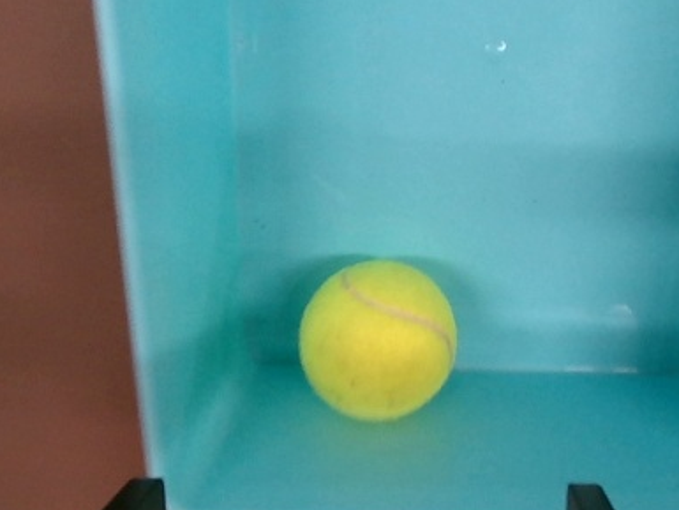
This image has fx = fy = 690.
Depth-wise, of the ball @ (378, 339) and the blue bin @ (164, 177), the nearer is the blue bin.
